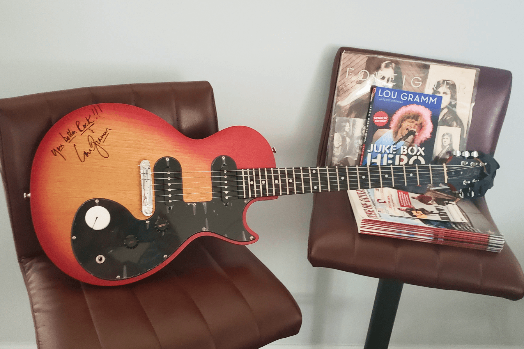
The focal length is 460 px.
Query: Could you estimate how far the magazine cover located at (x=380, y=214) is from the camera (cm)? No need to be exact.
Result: 92 cm
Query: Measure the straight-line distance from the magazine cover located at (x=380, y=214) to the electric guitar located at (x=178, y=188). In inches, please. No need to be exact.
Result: 16 in
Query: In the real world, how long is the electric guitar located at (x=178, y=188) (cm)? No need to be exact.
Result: 86 cm
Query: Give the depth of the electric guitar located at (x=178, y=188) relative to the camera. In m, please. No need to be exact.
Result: 0.85 m
